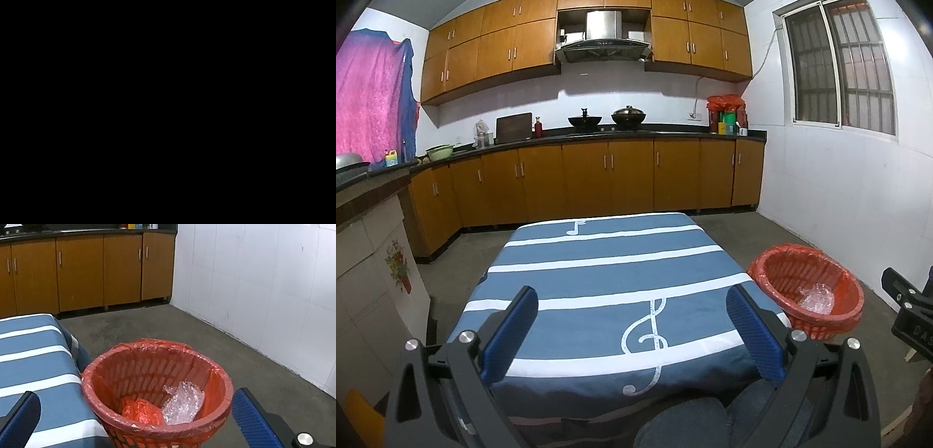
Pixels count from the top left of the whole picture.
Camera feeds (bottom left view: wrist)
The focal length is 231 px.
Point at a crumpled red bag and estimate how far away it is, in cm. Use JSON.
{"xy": [141, 412], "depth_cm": 45.4}
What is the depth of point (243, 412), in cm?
10.1
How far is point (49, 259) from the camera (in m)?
1.735
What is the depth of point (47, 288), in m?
1.819
